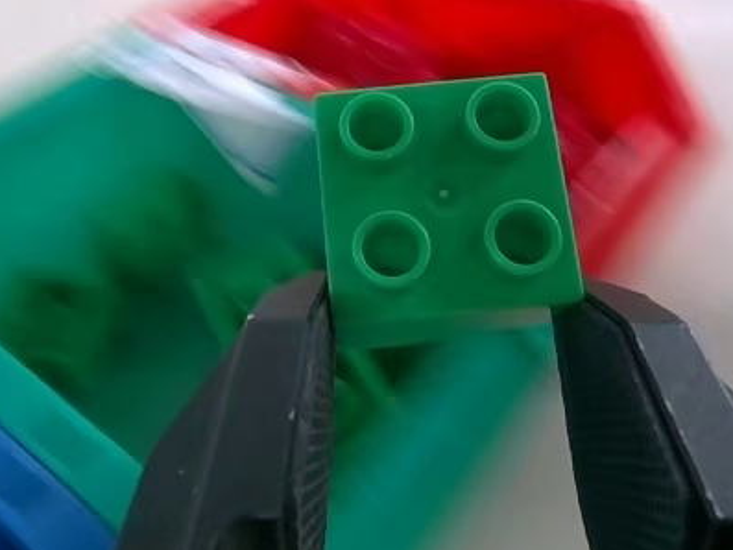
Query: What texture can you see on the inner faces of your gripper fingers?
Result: The inner faces of my gripper fingers have a fine ridged texture.
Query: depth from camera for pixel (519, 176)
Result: approx. 0.096 meters
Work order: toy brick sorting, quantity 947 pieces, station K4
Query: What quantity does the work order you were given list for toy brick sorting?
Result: The work order lists a quantity of 947 pieces.
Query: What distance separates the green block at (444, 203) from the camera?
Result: approx. 0.096 meters
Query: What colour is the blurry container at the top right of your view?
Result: The container at the top right is red.
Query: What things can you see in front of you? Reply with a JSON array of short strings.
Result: ["green toy block", "black gripper fingers", "green bin", "red bin", "blue edge in the bottom left corner"]
